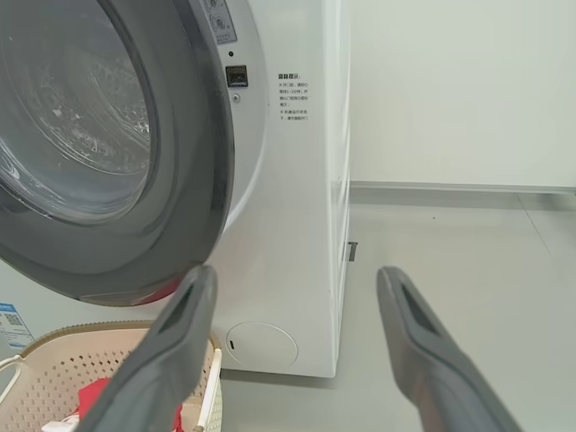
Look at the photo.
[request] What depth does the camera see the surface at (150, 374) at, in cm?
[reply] 7.1 centimetres
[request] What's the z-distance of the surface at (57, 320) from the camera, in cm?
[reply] 63.7 centimetres
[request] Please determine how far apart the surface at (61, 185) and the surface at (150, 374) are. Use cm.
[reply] 54.3 centimetres
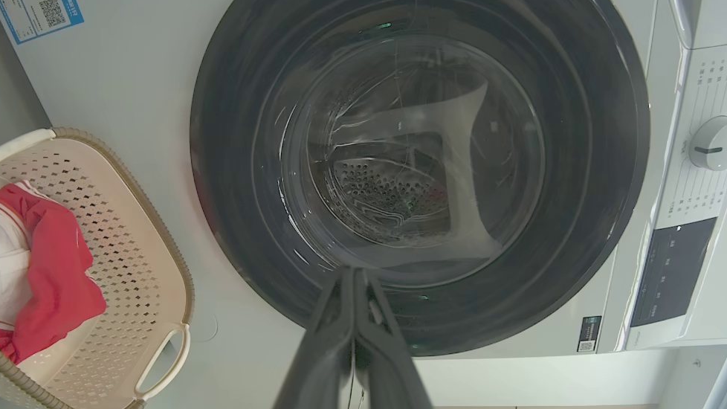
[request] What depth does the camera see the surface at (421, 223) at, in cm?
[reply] 46.4 centimetres
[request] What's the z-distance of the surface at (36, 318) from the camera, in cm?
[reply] 30.4 centimetres
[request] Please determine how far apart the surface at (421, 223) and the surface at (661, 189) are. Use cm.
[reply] 25.0 centimetres
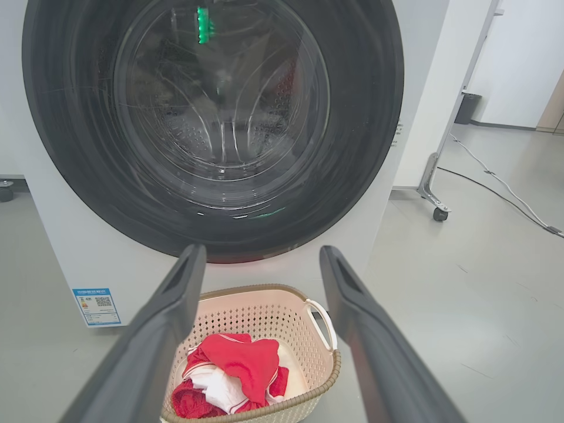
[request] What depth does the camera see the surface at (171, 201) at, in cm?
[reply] 43.4 centimetres
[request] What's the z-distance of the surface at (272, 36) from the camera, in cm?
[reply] 37.1 centimetres
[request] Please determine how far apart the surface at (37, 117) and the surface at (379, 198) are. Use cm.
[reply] 51.4 centimetres
